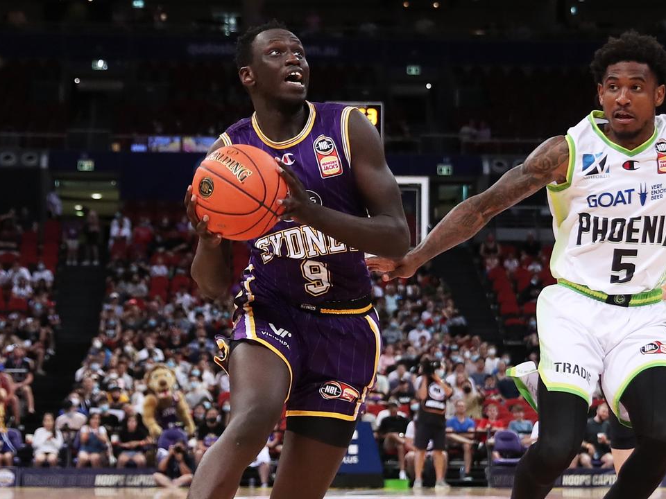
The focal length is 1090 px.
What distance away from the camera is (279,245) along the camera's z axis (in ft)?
16.0

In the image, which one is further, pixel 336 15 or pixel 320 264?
pixel 336 15

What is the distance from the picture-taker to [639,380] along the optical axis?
503 centimetres

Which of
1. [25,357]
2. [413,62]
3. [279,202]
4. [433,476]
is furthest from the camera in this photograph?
[413,62]

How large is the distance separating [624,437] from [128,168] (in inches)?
946

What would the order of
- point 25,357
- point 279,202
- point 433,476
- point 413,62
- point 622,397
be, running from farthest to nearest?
point 413,62 → point 25,357 → point 433,476 → point 622,397 → point 279,202

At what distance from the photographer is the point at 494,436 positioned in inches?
628

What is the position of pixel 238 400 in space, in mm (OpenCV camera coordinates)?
(-382, 616, 4454)

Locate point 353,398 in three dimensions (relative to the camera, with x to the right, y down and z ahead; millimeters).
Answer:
(90, 660, 4835)

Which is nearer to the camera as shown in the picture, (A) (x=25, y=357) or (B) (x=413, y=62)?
(A) (x=25, y=357)

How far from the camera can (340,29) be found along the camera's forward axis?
32875mm

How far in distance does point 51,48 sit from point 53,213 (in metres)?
5.68

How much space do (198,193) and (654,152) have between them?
2.35 meters

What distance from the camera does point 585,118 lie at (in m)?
5.73

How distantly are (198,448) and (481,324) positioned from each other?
34.3 feet

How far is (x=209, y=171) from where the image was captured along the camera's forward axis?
4.43 meters

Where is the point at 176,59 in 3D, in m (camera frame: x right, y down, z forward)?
(-4.69, -5.69, 32.91)

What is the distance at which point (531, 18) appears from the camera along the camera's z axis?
124 feet

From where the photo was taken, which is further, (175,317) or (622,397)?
(175,317)

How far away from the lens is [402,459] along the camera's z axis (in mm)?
16238

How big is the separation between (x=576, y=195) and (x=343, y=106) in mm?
1279

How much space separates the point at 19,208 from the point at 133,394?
16.7 meters

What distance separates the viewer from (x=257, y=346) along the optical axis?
4.68 m
